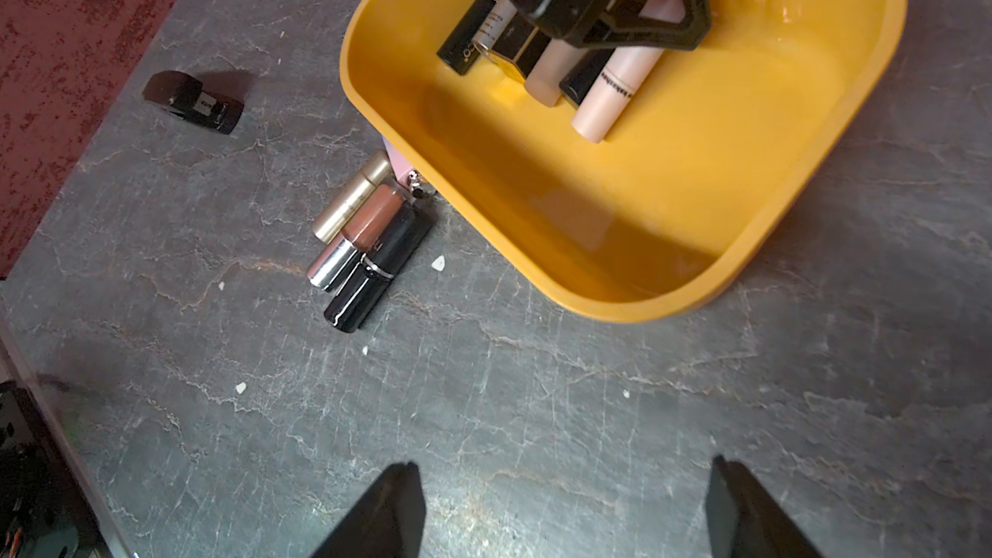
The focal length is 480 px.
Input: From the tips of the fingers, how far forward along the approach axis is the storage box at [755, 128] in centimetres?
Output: roughly 15.4 centimetres
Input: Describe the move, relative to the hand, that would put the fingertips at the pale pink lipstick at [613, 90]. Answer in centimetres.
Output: right by 2.5 centimetres; up by 3.4 centimetres; forward by 17.3 centimetres
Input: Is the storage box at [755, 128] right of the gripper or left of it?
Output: right
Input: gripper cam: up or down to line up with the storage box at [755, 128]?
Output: up
